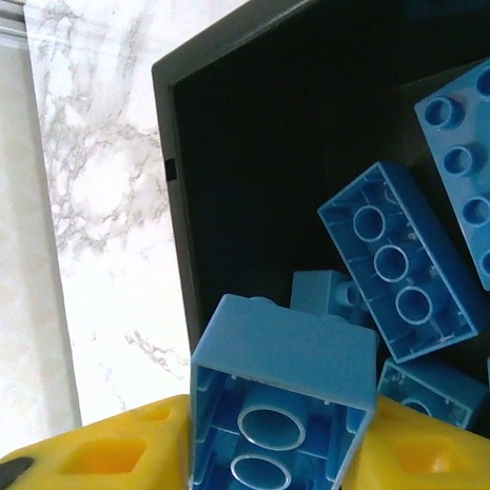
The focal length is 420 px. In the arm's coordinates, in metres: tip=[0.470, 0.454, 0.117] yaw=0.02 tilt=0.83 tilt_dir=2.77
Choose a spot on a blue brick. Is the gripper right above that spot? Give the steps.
Blue brick: pixel (282, 364)
Where the gripper would land: (269, 416)
Offset right in the picture ≈ 0.016 m
Offset up in the picture ≈ 0.022 m
Picture right, in the arm's axes = (cos(yaw), sin(yaw)) = (cos(0.02), sin(0.02)) = (1.000, 0.020)
Picture up, in the arm's axes = (-sin(yaw), cos(yaw)) = (-0.020, 1.000)
Move = offset right * picture right + offset up * picture up = 0.016 * (1.000, 0.020) + 0.022 * (-0.020, 1.000) = (0.016, 0.022) m
Target = tip + move = (0.470, 0.454) + (0.016, 0.022) = (0.486, 0.476) m
Length of the move = sqrt(0.016^2 + 0.022^2) = 0.027 m
Lined up (within 0.02 m)? 0.027 >= 0.02, so no
